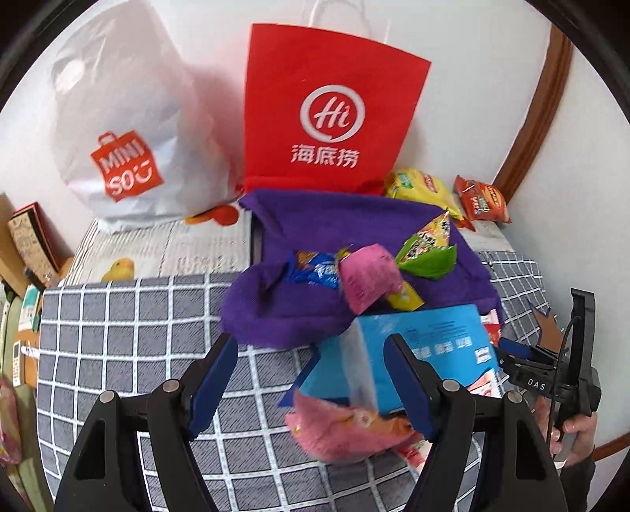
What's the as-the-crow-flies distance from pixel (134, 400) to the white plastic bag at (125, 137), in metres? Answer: 0.273 metres
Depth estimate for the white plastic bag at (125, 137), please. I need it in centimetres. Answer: 18.0 centimetres
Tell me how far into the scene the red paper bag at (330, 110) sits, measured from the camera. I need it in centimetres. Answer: 25.9 centimetres
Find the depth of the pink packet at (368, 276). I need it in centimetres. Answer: 22.1 centimetres
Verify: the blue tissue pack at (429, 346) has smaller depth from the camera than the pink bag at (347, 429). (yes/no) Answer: no
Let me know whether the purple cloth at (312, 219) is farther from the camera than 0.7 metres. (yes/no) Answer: no
